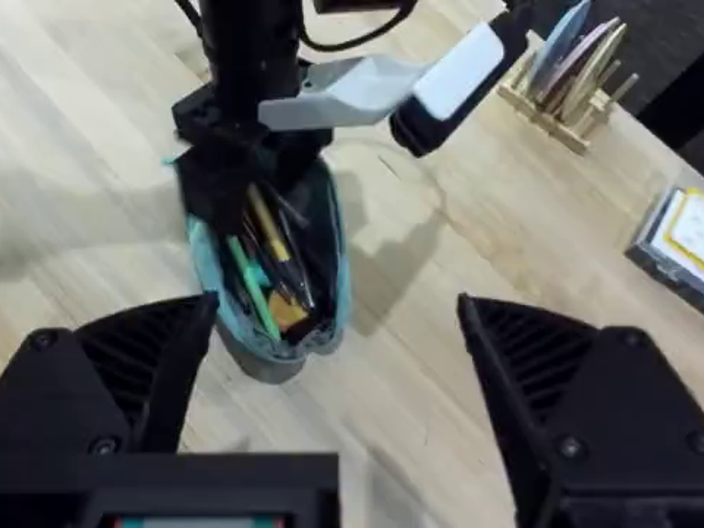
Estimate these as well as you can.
- Estimate the distance from the camera to the wooden holder seen at (568, 109). Use m.
- Roughly 0.619m.
- Estimate the distance from the camera to the bag seen at (332, 294). Use m.
- Roughly 0.459m.
- Estimate the distance from the camera to the spot at pixel (474, 204). Use m.
- Roughly 0.592m.
- Estimate the distance from the camera to the pens seen at (253, 285). Use m.
- Roughly 0.465m.
